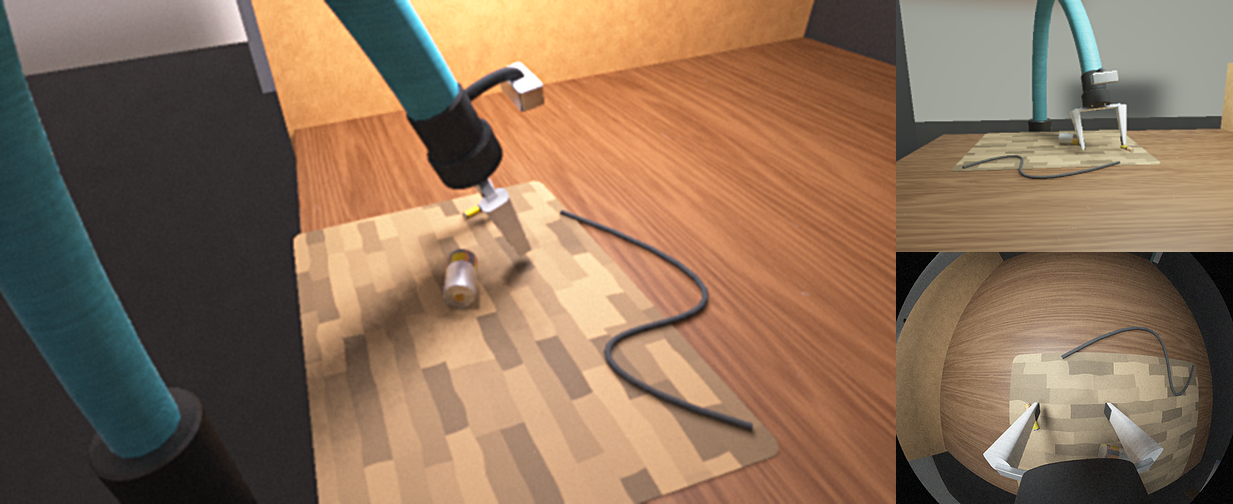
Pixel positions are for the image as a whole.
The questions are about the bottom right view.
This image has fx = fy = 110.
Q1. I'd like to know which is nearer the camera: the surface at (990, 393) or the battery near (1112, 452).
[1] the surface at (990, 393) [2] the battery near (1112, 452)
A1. 2

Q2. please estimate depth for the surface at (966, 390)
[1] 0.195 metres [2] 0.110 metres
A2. 1

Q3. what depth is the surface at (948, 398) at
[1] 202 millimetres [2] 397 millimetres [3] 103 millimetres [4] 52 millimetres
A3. 1

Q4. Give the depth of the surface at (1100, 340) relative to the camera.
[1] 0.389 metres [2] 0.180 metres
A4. 2

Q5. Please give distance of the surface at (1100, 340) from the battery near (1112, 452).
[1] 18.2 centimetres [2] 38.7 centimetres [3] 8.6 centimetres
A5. 1

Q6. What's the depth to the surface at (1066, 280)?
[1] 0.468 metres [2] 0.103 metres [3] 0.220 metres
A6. 3

